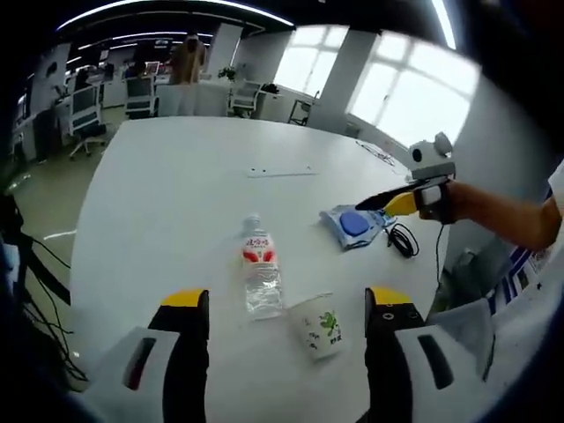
camera to the point at (x=227, y=312) distance pls
I need it in m.
About 0.2 m.
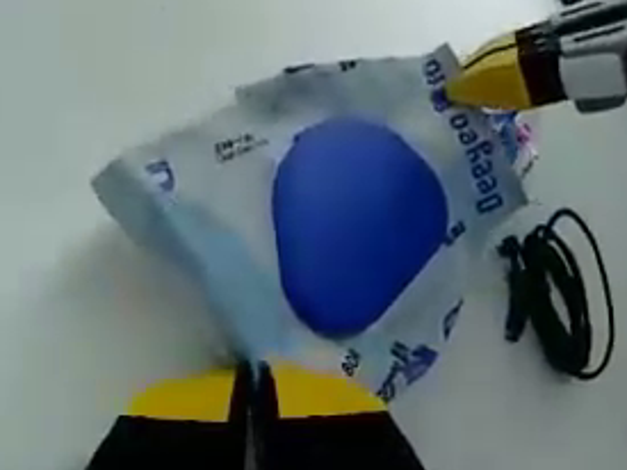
camera to the point at (x=502, y=468) distance pls
I need it in m.
About 0.2 m.
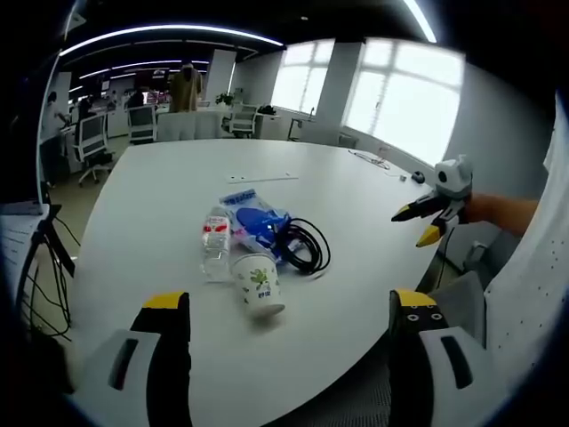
camera to the point at (x=165, y=259) distance pls
I need it in m.
About 0.3 m.
